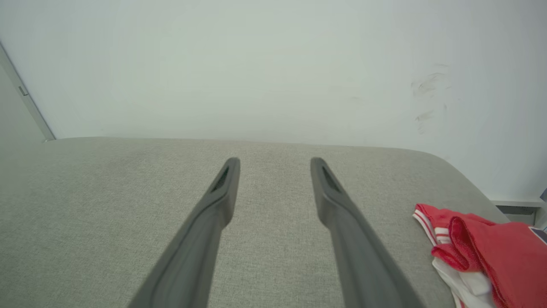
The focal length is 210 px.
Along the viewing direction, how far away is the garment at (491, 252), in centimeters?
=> 20.1 cm
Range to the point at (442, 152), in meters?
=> 0.642 m
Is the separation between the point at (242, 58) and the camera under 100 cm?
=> Yes
